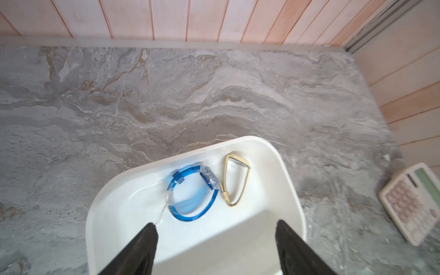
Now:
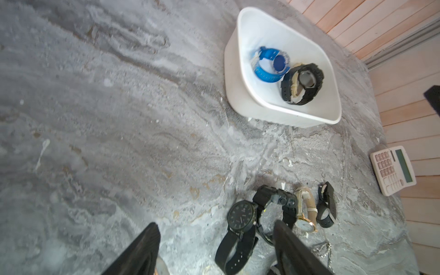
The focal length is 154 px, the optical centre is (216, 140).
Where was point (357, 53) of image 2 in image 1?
[333, 41]
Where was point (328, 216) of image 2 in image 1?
out of view
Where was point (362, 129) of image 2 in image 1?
[359, 160]
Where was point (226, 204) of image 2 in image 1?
out of view
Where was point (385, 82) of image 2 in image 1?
[381, 65]
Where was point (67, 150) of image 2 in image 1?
out of view
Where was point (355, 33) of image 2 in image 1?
[320, 26]
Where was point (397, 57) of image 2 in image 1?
[389, 29]
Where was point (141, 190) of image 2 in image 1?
out of view
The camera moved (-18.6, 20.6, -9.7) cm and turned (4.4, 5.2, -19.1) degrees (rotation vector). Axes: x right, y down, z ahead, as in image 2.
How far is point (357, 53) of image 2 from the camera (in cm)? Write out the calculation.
In image 1: (333, 41)
Lens distortion: small, but non-square pixels can throw off triangulation
Depth ≈ 60.8 cm
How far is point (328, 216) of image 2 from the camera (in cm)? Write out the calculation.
In image 1: out of view, so can't triangulate
Depth ≈ 27.7 cm
